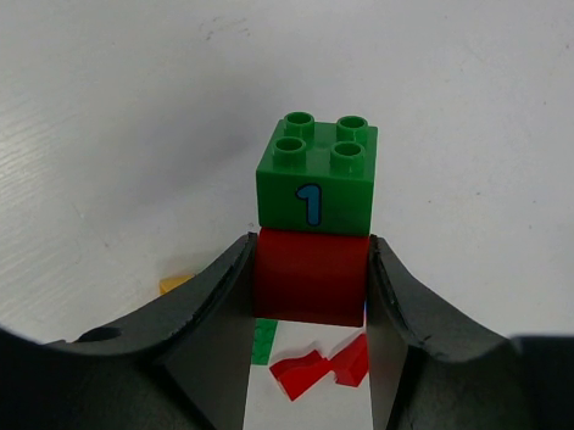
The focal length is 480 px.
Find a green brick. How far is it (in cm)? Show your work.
Position in the image: (317, 166)
Endpoints: (258, 167), (373, 177)
Apparent size = sqrt((373 - 258)**2 + (177 - 167)**2) = 115 px
Real size ~ 3.0 cm
Distance from the camera = focal length * real size / apparent size = 480 * 3.0 / 115 = 12.5 cm
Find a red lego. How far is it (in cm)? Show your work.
Position in the image: (310, 275)
Endpoints: (306, 322), (313, 233)
Apparent size = sqrt((313 - 306)**2 + (322 - 233)**2) = 89 px
Real size ~ 2.5 cm
Distance from the camera = focal length * real size / apparent size = 480 * 2.5 / 89 = 13.5 cm
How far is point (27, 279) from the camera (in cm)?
22.9
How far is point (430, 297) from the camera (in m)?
0.095
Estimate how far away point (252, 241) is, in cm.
13.6
